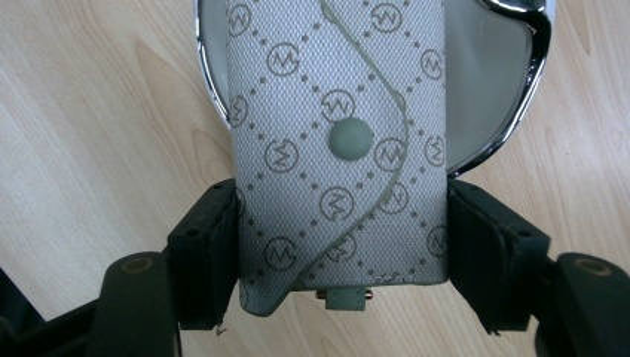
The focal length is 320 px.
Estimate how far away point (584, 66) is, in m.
0.241
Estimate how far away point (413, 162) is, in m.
0.084
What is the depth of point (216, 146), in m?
0.197
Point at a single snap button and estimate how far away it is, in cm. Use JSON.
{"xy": [338, 149], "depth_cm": 8.2}
